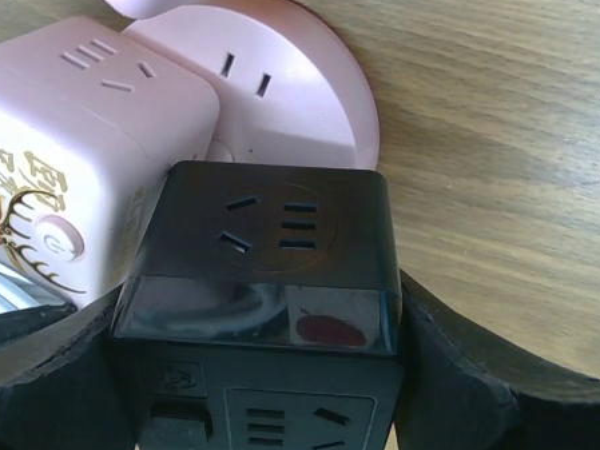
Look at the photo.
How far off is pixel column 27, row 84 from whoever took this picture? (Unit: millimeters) 124
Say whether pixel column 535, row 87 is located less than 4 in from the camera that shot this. Nope.
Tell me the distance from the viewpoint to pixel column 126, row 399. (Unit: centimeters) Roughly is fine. 11
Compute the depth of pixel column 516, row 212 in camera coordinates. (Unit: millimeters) 182
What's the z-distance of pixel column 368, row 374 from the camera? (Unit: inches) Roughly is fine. 4
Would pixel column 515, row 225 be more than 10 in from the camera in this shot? Nope.
